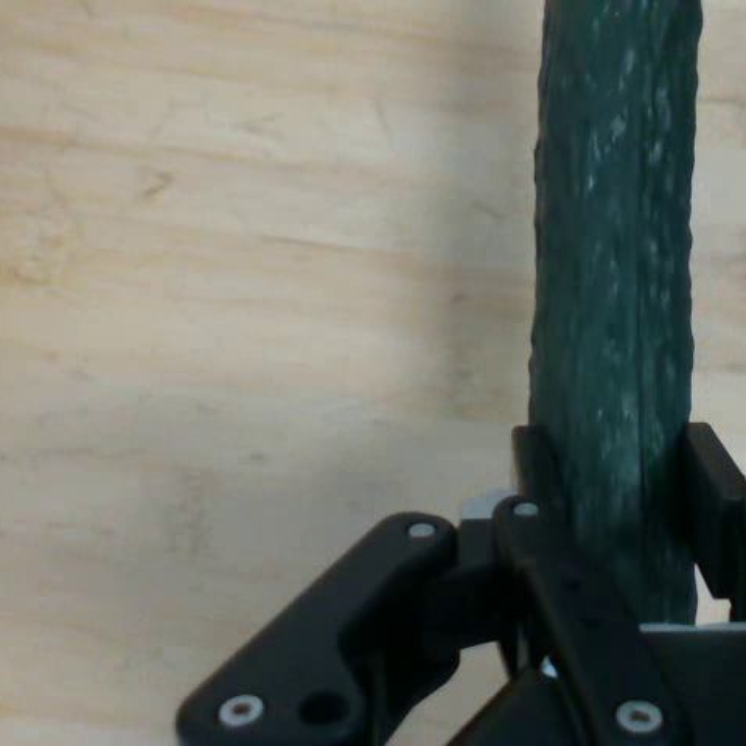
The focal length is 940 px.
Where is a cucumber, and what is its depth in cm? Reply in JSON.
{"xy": [616, 278], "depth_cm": 18.6}
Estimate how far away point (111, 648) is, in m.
0.26
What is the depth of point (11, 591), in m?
0.27
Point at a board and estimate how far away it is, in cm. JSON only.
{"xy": [243, 310], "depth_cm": 28.5}
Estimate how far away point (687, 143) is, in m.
0.20
